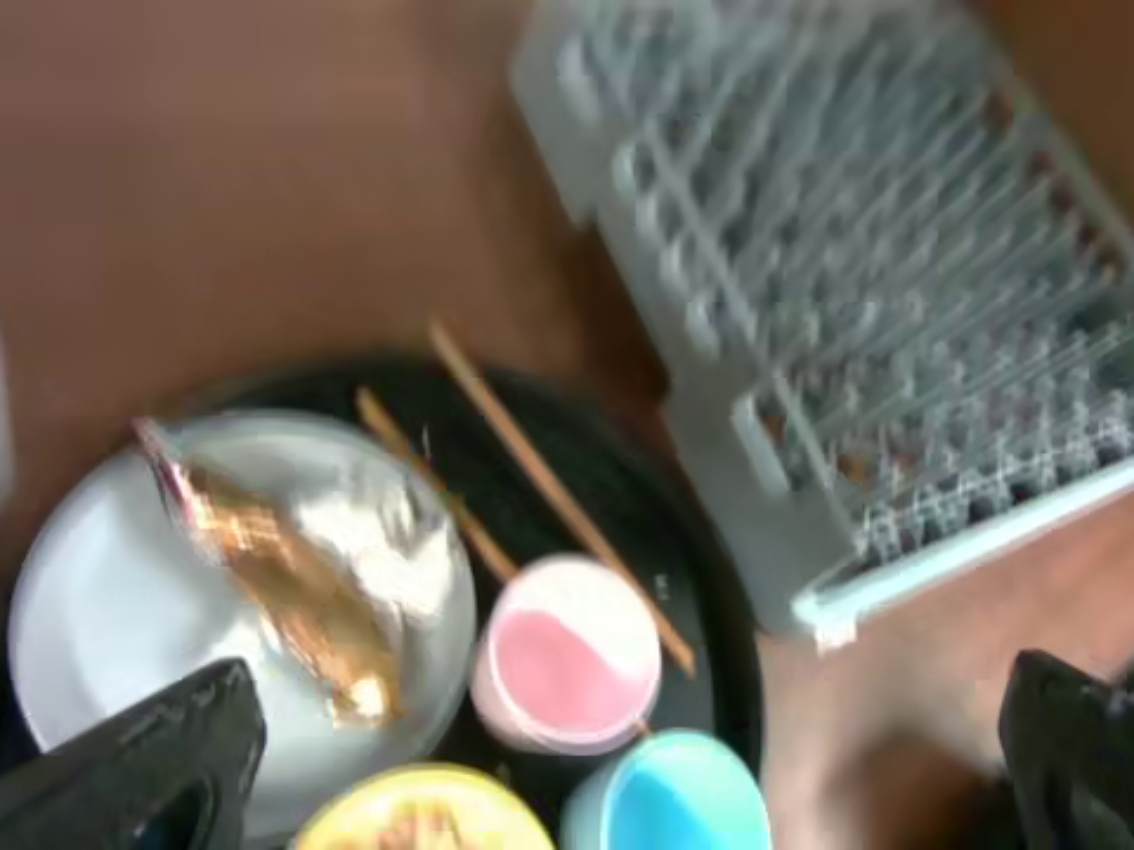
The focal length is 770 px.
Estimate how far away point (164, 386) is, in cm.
39.8
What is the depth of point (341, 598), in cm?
35.4
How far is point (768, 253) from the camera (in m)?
0.610
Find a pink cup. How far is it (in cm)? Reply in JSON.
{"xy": [570, 650], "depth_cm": 34.7}
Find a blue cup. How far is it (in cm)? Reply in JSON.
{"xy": [669, 799], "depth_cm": 35.2}
